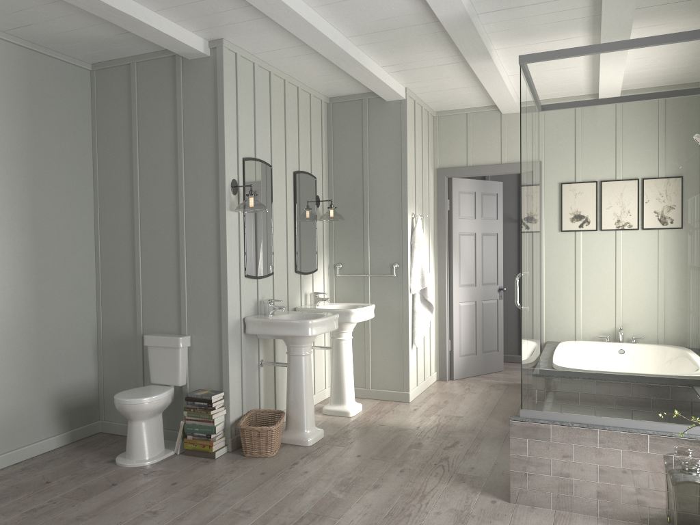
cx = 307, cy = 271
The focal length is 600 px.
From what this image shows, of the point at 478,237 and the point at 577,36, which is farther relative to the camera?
the point at 478,237

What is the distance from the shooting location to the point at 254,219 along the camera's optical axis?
438 cm

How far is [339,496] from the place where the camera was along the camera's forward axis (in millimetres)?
3335

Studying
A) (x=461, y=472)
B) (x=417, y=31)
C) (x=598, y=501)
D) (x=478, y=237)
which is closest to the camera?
(x=598, y=501)

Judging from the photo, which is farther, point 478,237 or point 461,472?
point 478,237

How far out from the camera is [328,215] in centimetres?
528

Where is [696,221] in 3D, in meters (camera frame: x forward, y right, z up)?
(2.85, 1.83, 0.24)

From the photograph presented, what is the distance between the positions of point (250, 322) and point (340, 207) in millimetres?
1839

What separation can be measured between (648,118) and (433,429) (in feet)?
8.63

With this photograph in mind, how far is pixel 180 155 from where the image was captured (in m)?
4.20

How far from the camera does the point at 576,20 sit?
12.4 feet

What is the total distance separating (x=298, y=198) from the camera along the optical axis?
5028 millimetres

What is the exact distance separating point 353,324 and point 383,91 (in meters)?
1.96

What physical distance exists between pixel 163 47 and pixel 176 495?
9.04ft

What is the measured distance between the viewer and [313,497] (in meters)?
3.33

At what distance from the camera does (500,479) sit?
355 centimetres

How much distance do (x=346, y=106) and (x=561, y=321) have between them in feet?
10.4

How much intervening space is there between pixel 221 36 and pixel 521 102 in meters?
1.99

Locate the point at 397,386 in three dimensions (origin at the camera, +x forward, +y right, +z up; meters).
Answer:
(5.44, 0.81, -1.03)

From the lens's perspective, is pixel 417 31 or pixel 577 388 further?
pixel 417 31

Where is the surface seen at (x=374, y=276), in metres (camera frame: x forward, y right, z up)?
(5.49, 0.61, -0.04)

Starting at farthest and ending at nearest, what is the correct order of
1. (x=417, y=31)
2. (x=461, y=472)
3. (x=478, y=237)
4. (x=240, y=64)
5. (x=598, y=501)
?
(x=478, y=237) → (x=240, y=64) → (x=417, y=31) → (x=461, y=472) → (x=598, y=501)

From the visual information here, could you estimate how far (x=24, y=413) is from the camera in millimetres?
4007
